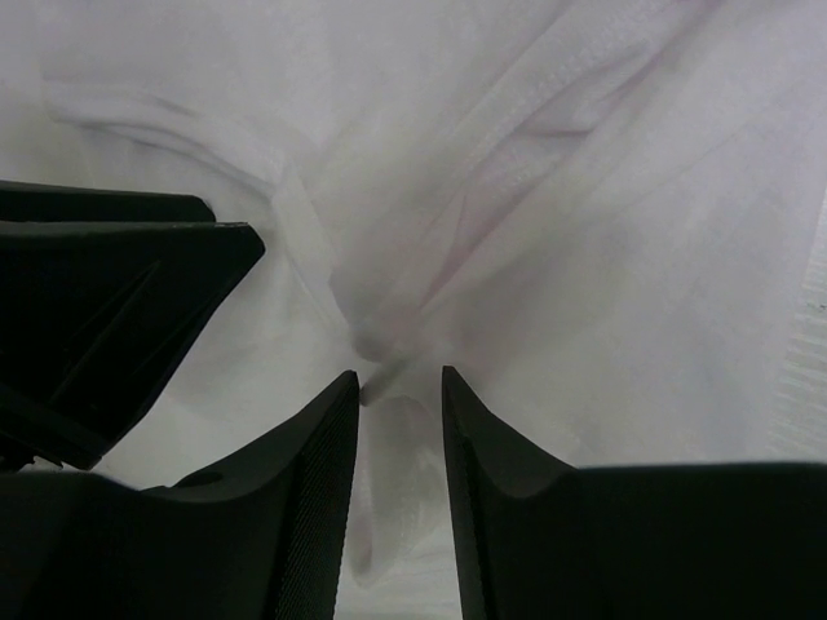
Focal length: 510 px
Looking at the image, does the white garment at (556, 199) sit to the right of the end effector? Yes or no? yes
